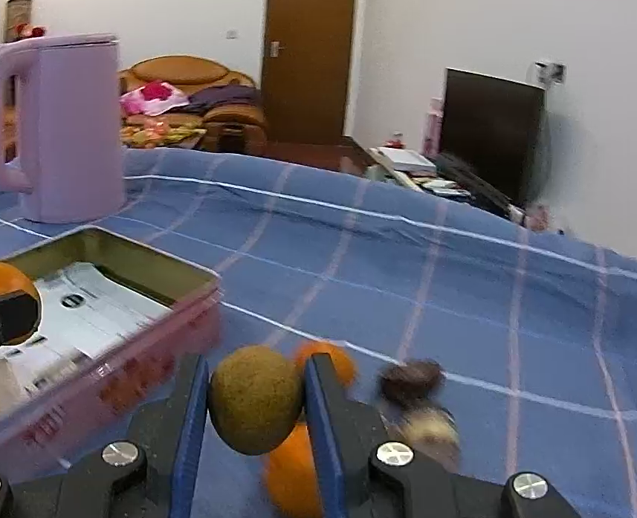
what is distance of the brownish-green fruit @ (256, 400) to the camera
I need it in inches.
4.2

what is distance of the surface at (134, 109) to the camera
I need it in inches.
123.7

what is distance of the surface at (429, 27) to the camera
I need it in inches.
102.0

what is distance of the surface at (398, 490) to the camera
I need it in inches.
2.7

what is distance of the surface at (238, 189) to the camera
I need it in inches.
19.8

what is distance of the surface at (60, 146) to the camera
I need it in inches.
16.8

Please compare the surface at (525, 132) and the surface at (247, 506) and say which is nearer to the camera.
surface at (247, 506)

